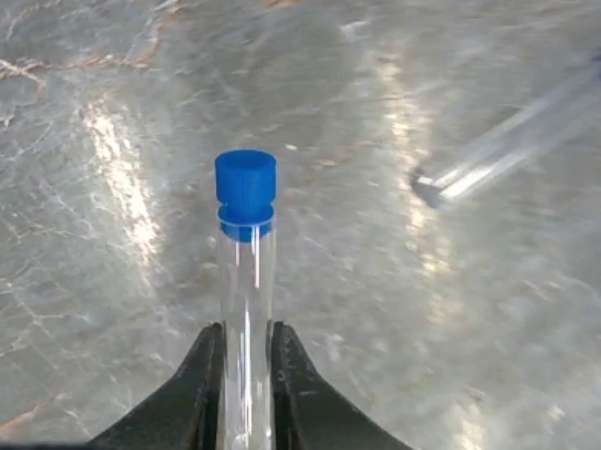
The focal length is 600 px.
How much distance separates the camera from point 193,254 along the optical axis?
0.197 metres

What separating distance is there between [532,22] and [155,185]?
0.124 metres

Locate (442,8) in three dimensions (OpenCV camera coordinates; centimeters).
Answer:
(4.1, -6.3, 18.3)

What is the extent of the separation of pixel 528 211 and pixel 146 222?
0.127m

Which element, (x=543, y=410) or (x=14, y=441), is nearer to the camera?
(x=14, y=441)

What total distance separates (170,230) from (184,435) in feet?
0.395

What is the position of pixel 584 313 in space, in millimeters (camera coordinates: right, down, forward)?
(103, 32, 223)

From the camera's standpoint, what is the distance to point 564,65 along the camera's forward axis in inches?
7.59

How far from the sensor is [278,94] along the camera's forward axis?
184mm

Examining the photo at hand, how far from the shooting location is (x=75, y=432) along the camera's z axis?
0.213 meters

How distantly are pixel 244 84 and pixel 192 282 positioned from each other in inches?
2.62

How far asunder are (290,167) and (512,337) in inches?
4.12

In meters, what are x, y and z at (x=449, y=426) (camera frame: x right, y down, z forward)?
(0.058, 0.078, 0.232)

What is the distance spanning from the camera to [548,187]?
0.673 ft

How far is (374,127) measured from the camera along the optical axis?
19.1 centimetres

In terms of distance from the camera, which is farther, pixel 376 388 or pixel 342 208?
pixel 376 388

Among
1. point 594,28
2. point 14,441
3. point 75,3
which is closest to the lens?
point 75,3

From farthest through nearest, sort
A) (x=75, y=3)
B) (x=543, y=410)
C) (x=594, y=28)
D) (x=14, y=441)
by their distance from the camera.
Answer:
1. (x=543, y=410)
2. (x=14, y=441)
3. (x=594, y=28)
4. (x=75, y=3)

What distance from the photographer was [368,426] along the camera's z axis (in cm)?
8.5

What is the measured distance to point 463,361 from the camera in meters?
0.223

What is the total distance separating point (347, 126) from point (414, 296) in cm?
6.5

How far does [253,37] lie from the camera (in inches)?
7.02

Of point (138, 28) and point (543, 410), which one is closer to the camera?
point (138, 28)
